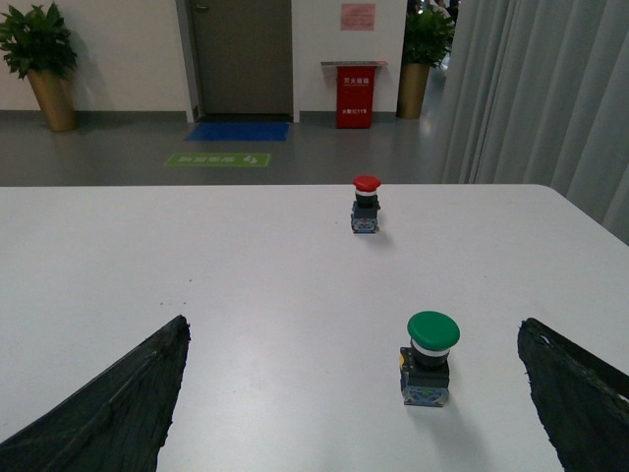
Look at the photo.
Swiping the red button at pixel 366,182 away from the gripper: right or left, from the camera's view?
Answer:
Right.
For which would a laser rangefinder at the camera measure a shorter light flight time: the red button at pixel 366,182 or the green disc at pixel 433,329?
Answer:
The green disc.
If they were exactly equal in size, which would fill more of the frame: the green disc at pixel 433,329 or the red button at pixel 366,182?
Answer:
The green disc.
